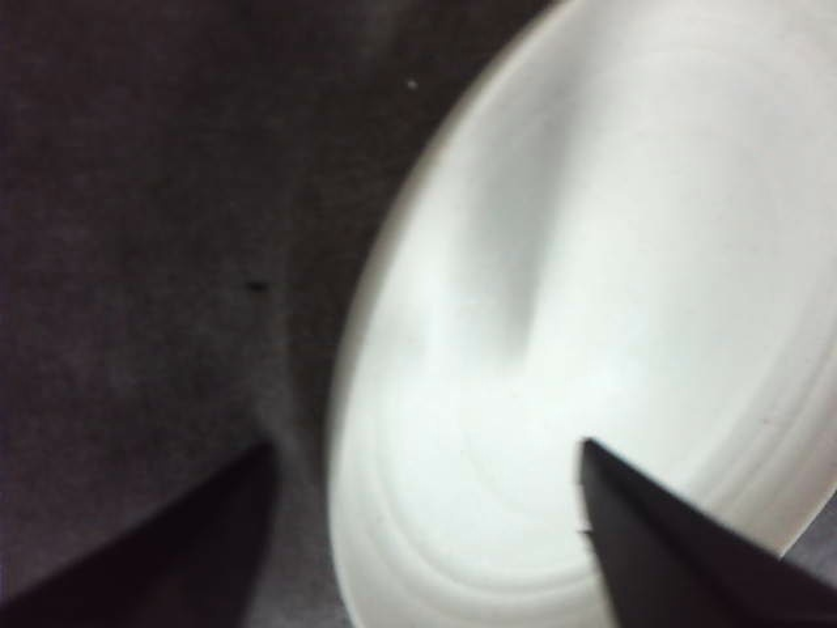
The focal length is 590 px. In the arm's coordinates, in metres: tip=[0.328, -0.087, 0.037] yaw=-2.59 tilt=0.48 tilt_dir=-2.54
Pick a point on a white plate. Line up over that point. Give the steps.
White plate: at (587, 262)
Spot straight below the gripper: (410, 434)
Error right in the image ≈ 0.046 m
Error up in the image ≈ 0.034 m
Image right, in the arm's axes = (cos(yaw), sin(yaw)) = (cos(-2.59), sin(-2.59)) = (-0.852, -0.524)
Image up, in the arm's axes = (-sin(yaw), cos(yaw)) = (0.524, -0.852)
Move = error right · image right + error up · image up = 0.046 · (-0.852, -0.524) + 0.034 · (0.524, -0.852) = (-0.021, -0.053) m
Target = tip + move = (0.328, -0.087) + (-0.021, -0.053) = (0.307, -0.140) m
Distance to move = √((-0.021)² + (-0.053)²) = 0.057 m
Already lined up (within 0.02 m)? 0.057 ≥ 0.02, so no
